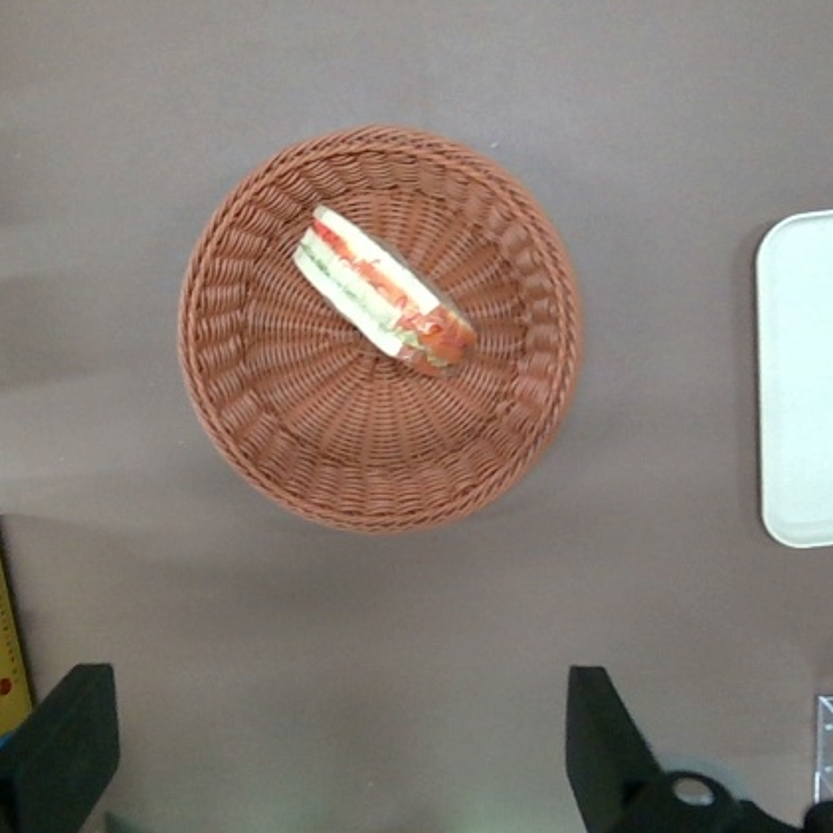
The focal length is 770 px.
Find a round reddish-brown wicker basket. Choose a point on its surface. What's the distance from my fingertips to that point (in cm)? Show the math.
Where the fingertips would meet: at (348, 677), depth ~ 16.3 cm
Round reddish-brown wicker basket: at (264, 402), depth ~ 61.4 cm
Ahead = object depth - fingertip depth = 61.4 - 16.3 = 45.1 cm
Right of the fingertips ~ -10.0 cm
Down from the fingertips ~ -7.6 cm
Distance = sqrt(ahead**2 + right**2 + down**2) = sqrt(45.1**2 + (-10.0)**2 + (-7.6)**2) = 46.8 cm
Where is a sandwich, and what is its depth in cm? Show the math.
Location: (384, 289)
Edges: (306, 232), (455, 363)
Span in the image = sqrt((455 - 306)**2 + (363 - 232)**2) = 198 px
Real span ~ 13.9 cm
Distance from the camera = focal length * real span / span in the image = 770 * 13.9 / 198 = 54.1 cm
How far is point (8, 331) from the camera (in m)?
0.624
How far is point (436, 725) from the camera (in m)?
0.685
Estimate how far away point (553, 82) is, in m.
0.566
